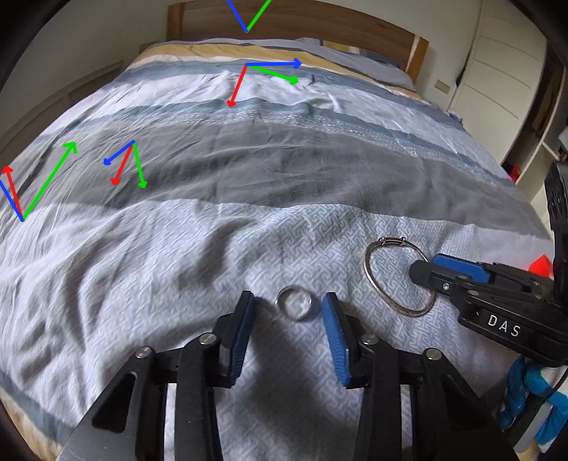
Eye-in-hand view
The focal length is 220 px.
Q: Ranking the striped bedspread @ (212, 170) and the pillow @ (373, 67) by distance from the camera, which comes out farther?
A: The pillow is deeper.
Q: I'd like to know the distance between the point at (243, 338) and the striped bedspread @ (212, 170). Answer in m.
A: 0.150m or so.
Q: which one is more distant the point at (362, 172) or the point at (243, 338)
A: My answer is the point at (362, 172).
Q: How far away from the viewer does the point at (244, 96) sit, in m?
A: About 0.330m.
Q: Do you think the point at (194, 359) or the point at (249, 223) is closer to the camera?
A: The point at (194, 359).
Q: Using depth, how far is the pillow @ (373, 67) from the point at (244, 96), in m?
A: They're about 1.148m apart.
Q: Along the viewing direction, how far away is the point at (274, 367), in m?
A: It's 0.097m away.
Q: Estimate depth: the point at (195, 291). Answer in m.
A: Roughly 0.114m.
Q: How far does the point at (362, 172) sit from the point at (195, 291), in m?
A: About 0.195m.
